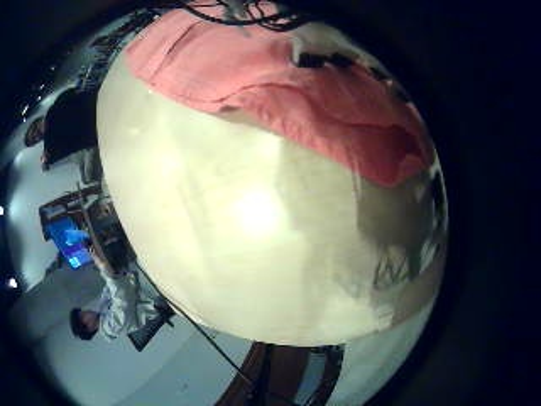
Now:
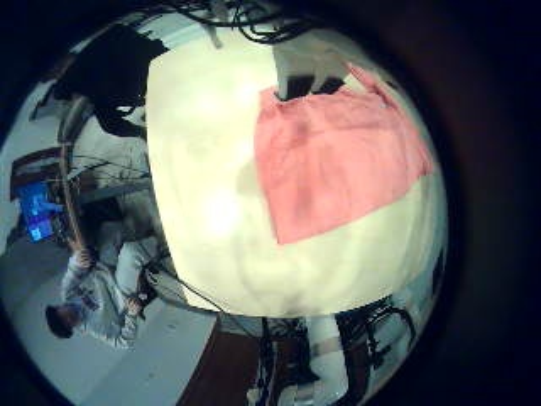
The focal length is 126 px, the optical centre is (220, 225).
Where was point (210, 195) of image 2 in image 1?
[122, 167]
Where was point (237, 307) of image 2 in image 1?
[213, 322]
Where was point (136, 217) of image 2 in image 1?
hidden
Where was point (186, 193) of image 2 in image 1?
[115, 178]
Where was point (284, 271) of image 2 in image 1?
[240, 255]
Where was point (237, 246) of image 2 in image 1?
[155, 219]
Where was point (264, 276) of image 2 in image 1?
[211, 270]
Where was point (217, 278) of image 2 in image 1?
[168, 277]
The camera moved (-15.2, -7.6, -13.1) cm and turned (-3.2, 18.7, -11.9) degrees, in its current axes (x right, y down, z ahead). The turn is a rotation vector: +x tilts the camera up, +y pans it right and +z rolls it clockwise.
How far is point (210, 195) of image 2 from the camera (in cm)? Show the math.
In image 1: (122, 167)
Lens distortion: too large to triangulate
Depth ≈ 22.4 cm
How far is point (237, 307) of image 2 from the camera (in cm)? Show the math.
In image 1: (213, 322)
Lens distortion: too large to triangulate
Depth ≈ 30.7 cm
